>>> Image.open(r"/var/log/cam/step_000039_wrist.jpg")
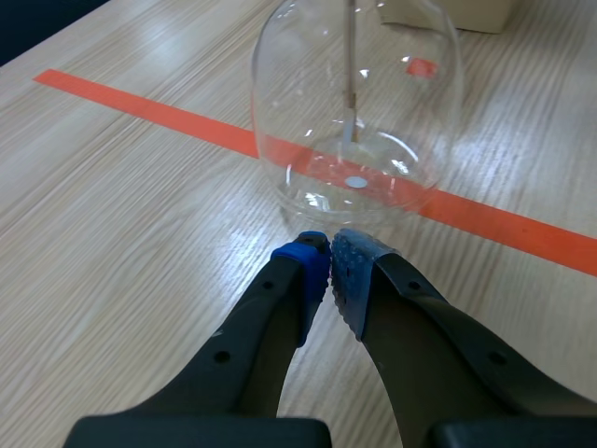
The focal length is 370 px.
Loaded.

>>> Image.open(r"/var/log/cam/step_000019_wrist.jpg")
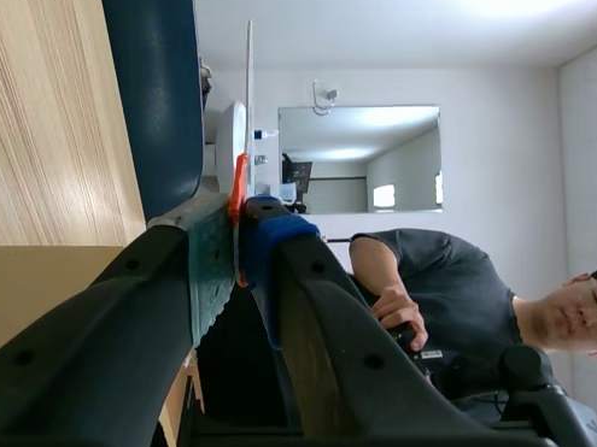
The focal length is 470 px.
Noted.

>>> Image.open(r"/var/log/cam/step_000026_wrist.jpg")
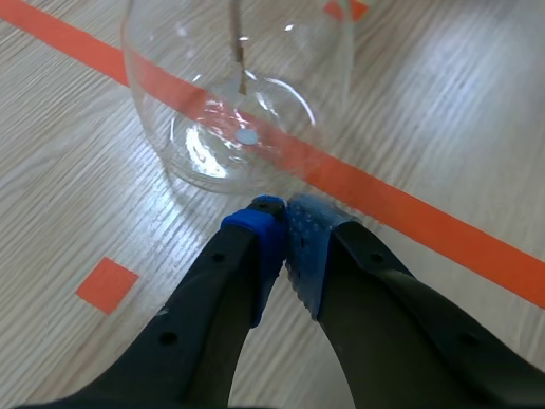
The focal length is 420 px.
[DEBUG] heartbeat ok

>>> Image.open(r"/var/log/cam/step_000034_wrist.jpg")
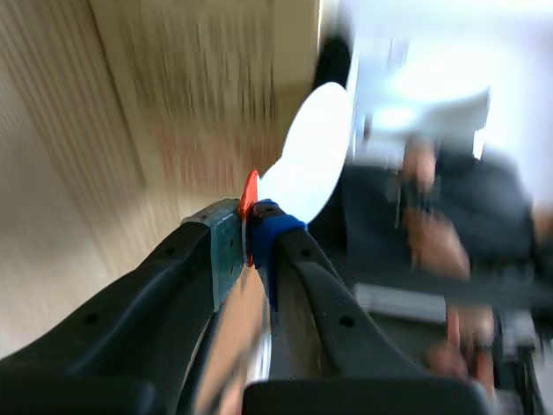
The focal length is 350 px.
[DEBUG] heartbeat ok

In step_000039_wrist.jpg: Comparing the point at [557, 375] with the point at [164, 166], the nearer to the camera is the point at [557, 375].
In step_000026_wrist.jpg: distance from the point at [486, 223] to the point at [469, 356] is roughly 142 millimeters
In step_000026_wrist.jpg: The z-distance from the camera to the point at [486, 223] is 190 millimeters.
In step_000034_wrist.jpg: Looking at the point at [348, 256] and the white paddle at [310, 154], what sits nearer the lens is the white paddle at [310, 154].
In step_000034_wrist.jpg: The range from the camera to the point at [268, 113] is 163 millimeters.
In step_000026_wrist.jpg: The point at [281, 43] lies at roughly 249 millimeters from the camera.
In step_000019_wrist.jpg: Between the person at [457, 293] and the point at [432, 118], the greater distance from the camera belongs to the point at [432, 118].
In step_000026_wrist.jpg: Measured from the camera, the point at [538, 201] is 196 millimeters away.
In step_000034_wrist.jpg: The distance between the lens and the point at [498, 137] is 2356 millimeters.
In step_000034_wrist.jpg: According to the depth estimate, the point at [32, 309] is 148 millimeters from the camera.
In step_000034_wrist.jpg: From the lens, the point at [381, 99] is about 2588 millimeters away.
